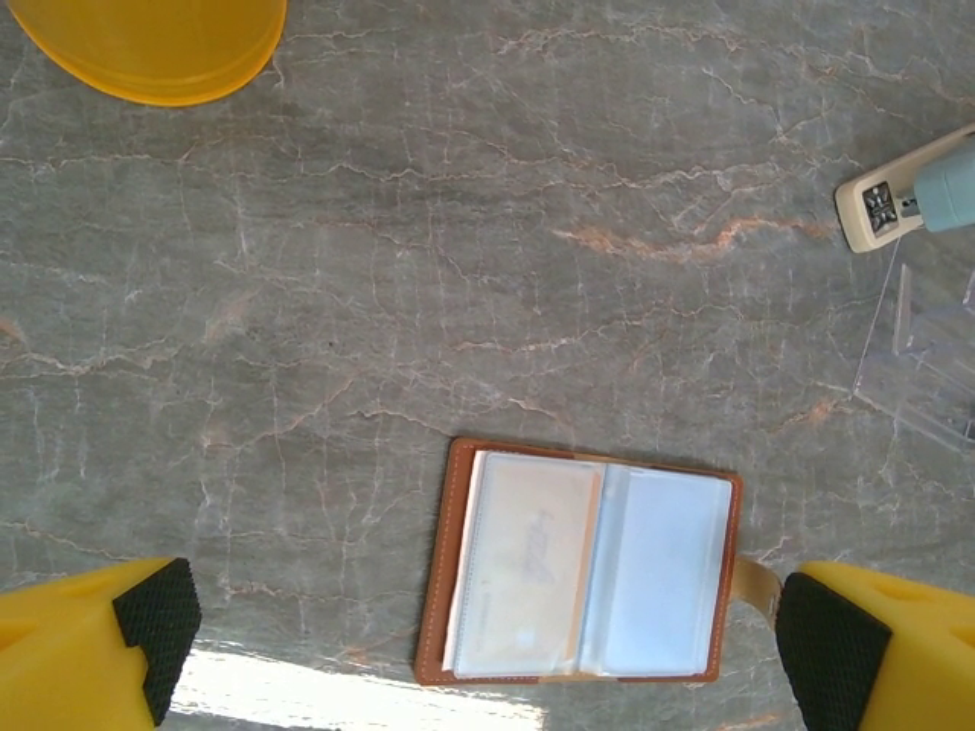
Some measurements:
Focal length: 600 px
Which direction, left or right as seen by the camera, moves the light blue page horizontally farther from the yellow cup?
right
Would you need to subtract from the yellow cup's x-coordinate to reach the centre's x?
no
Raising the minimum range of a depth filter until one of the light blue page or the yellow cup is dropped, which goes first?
the yellow cup
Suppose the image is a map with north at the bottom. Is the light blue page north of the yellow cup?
yes
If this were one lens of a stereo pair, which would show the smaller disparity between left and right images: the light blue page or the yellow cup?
the light blue page
